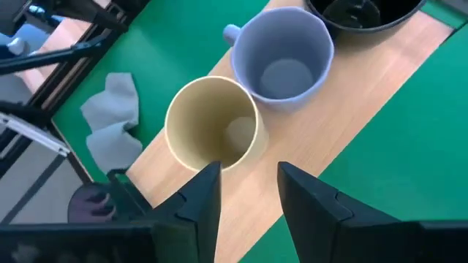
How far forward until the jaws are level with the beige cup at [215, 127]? ~16.7cm
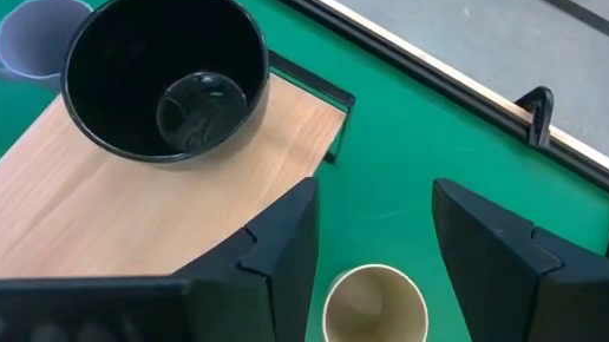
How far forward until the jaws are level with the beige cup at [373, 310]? ~18.9cm
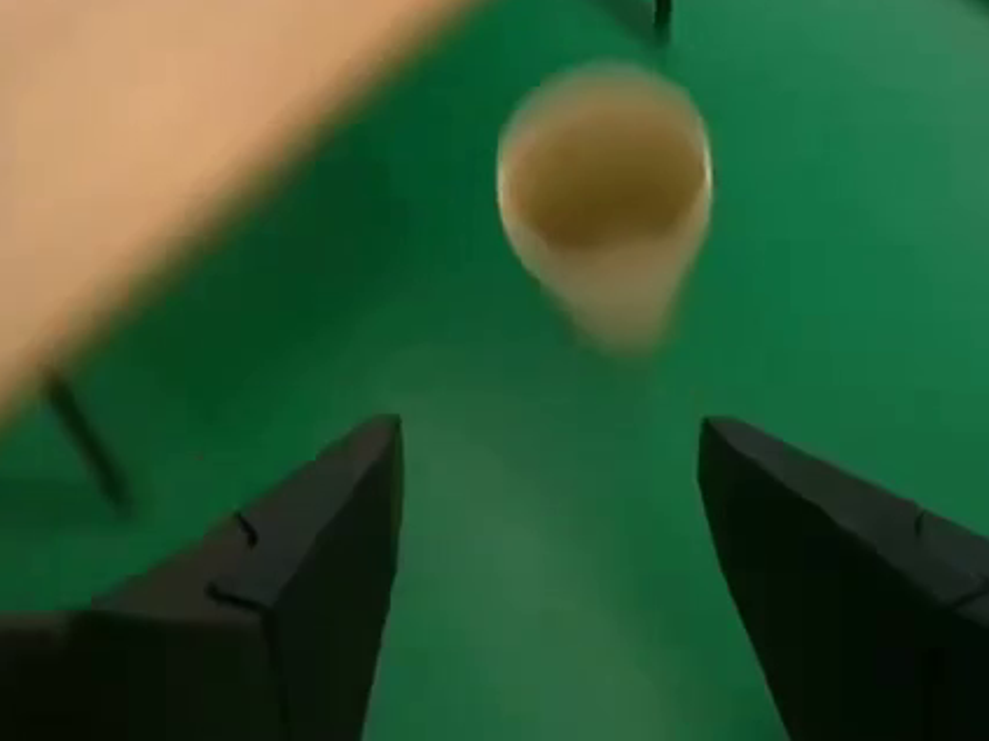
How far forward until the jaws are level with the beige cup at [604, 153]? ~23.6cm
